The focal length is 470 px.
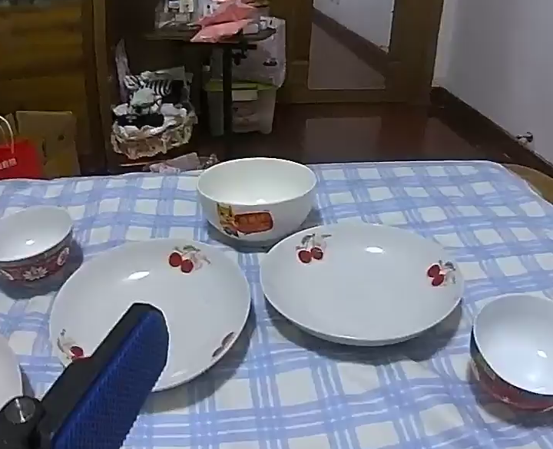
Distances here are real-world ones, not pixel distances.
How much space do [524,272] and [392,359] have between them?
19.8 cm

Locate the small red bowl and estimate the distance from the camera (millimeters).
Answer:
(526, 364), 346 millimeters

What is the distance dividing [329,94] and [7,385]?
82.10 inches

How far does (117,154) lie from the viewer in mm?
1483

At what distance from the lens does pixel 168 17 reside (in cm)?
140.8

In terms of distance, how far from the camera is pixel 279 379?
36.4 centimetres

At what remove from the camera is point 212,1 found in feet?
4.489

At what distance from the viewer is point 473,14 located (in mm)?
1850

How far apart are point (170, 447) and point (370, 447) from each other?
145mm

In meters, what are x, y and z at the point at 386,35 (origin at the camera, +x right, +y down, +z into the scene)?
(0.517, -0.916, 2.122)

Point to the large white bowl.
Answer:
[257,201]

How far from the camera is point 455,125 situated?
2.124 meters

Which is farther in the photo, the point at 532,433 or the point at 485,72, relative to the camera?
the point at 485,72

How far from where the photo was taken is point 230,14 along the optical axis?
4.166ft

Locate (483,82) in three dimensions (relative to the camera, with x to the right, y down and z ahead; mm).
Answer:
(906, -625, 1882)

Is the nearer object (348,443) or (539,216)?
(348,443)

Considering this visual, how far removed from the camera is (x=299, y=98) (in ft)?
7.198

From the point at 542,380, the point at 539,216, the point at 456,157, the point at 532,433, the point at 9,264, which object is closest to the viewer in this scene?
the point at 532,433

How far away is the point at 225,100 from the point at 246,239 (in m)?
1.108
